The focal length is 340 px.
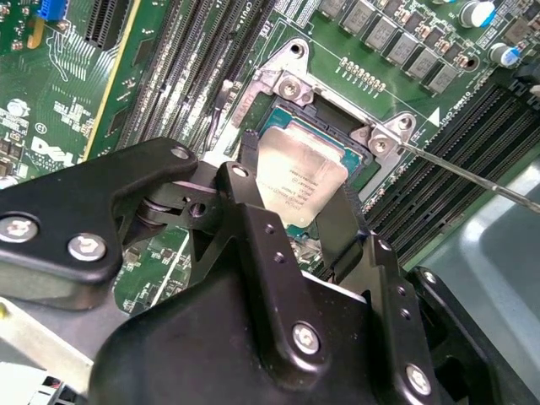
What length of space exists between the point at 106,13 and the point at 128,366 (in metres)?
0.119

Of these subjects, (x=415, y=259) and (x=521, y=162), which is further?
(x=415, y=259)

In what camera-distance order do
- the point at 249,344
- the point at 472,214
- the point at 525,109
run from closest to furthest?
the point at 249,344 < the point at 525,109 < the point at 472,214

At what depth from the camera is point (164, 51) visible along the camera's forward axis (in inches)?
5.11

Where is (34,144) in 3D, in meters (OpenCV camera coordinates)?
(-0.111, -0.026, 0.156)

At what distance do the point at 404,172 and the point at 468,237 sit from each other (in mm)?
50

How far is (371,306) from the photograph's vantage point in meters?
0.090

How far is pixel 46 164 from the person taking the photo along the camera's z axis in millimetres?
162

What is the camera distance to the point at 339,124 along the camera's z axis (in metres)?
0.146

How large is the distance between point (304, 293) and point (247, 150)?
7.2 cm

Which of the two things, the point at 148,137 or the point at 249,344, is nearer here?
the point at 249,344

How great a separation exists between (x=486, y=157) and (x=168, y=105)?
0.465 feet

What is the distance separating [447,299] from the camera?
107mm

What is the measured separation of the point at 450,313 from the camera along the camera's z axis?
3.93 inches

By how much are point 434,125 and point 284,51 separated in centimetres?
7.2

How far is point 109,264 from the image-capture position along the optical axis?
61 millimetres

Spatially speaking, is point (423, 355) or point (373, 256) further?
point (373, 256)

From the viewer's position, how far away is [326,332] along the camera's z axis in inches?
2.58

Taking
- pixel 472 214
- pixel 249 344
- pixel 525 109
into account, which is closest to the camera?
pixel 249 344

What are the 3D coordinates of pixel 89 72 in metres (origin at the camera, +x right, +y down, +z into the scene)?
(-0.075, -0.054, 0.138)

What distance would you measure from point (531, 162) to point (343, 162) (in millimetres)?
88

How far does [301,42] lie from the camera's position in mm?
129

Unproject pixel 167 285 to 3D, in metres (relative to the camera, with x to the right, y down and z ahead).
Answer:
(-0.061, 0.051, 0.203)
